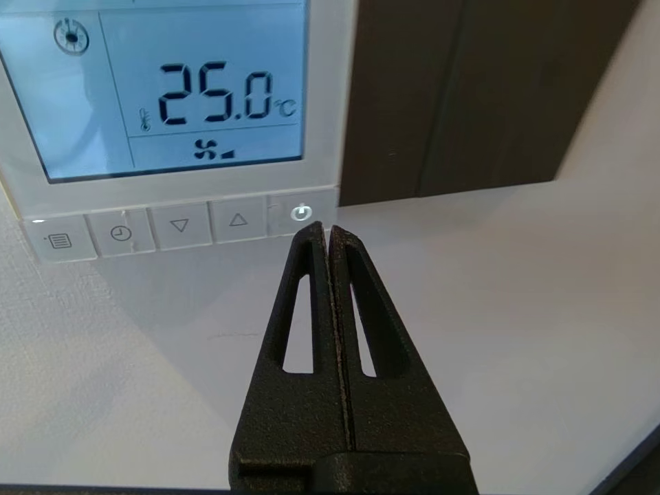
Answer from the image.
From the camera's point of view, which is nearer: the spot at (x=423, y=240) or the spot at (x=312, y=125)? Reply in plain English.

The spot at (x=423, y=240) and the spot at (x=312, y=125) differ in depth, and the closer of them is the spot at (x=312, y=125).

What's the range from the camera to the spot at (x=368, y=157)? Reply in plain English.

From where the picture was taken, the spot at (x=368, y=157) is about 0.129 m away.

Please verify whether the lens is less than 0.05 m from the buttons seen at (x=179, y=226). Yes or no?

No

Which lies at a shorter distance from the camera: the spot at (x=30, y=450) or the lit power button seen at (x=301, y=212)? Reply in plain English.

From the camera's viewpoint, the closer of the spot at (x=30, y=450) and the lit power button seen at (x=301, y=212) is the lit power button seen at (x=301, y=212).

